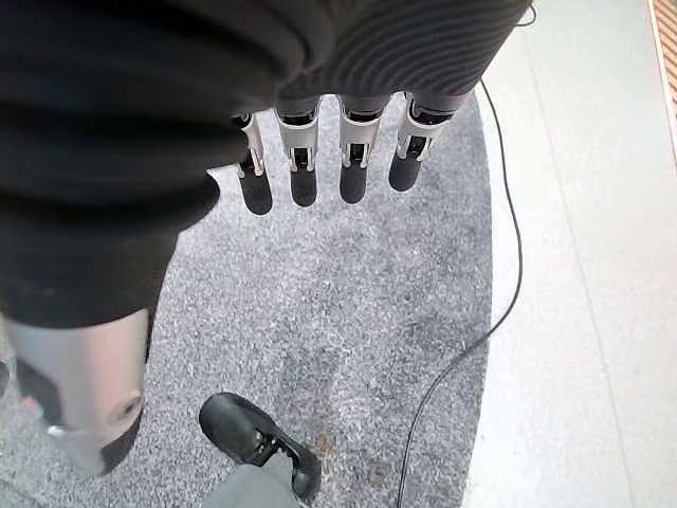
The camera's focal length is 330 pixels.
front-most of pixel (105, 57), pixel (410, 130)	pixel (105, 57)
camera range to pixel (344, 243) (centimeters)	62.7
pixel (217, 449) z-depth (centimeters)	49.1
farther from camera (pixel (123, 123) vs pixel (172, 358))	pixel (172, 358)
